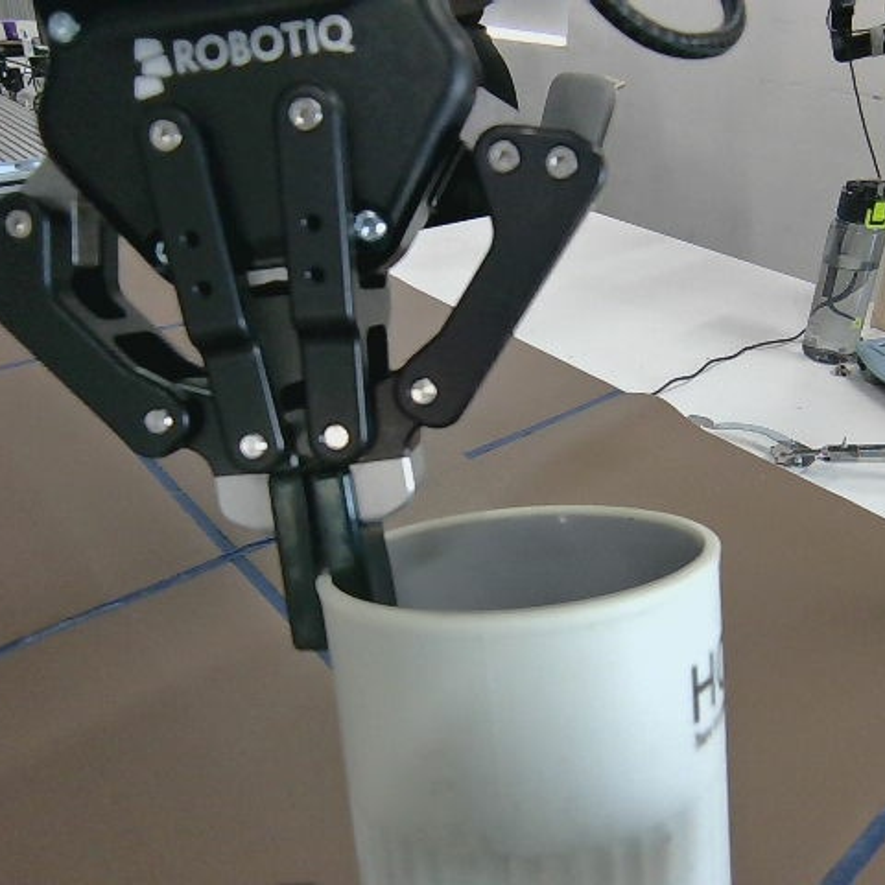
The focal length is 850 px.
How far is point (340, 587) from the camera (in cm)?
18.5
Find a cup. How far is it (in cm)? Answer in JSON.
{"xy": [531, 705], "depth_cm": 15.5}
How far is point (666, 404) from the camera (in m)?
0.798
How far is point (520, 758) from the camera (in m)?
0.158
